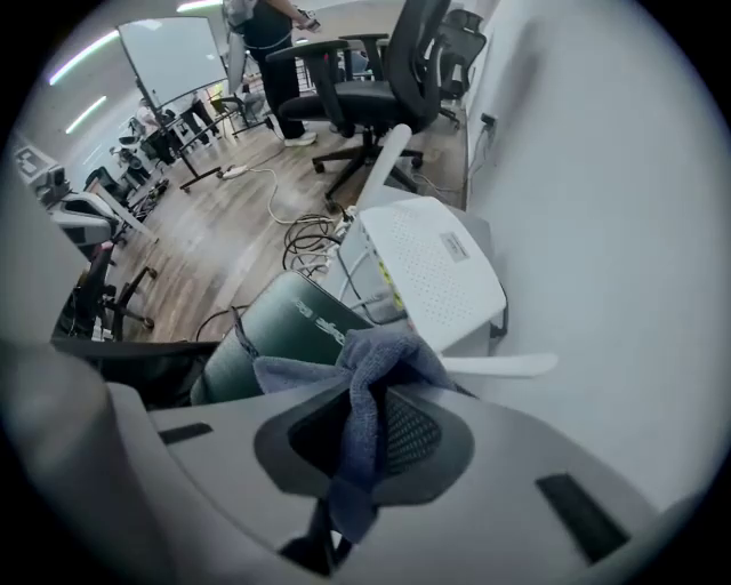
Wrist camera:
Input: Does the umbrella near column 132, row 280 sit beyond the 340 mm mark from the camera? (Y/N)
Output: No umbrella visible
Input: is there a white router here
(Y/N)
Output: Y
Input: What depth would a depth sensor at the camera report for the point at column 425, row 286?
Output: Around 163 mm
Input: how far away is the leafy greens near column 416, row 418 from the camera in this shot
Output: No leafy greens in view
